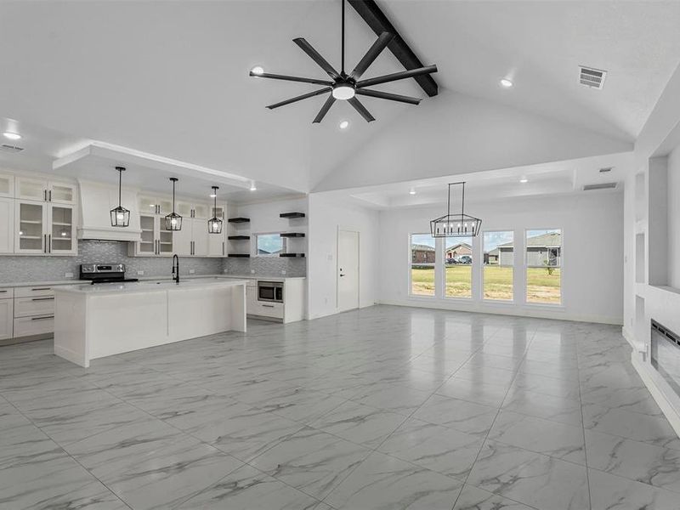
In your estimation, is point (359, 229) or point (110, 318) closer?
point (110, 318)

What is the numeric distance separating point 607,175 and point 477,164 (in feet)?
7.33

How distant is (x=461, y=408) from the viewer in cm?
307

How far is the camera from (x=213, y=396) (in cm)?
335

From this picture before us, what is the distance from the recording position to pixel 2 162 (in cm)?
528

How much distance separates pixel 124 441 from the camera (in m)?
2.51

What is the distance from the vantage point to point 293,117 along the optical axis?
5.45 meters

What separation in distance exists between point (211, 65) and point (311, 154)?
2599 mm

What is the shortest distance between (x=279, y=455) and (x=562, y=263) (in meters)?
7.65

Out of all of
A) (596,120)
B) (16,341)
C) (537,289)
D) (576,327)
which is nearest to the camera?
(596,120)

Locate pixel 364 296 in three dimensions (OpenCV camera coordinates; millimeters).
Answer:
(664, 1122, 9668)

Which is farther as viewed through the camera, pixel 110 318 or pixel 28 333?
pixel 28 333

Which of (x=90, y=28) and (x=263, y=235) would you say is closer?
(x=90, y=28)

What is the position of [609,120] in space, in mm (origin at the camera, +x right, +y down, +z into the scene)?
(3158, -1576, 4136)

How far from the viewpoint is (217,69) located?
4138 mm

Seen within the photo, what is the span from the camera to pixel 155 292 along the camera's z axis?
5.20m

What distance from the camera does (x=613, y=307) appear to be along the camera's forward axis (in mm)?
7191

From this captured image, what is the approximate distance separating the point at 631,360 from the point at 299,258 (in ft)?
18.9

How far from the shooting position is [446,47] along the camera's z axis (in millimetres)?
4324

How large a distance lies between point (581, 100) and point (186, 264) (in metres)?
7.86

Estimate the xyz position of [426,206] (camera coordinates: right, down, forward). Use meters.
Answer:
(2.31, -1.28, 9.46)

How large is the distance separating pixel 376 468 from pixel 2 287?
6128 mm

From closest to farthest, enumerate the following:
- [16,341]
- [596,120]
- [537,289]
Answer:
1. [596,120]
2. [16,341]
3. [537,289]
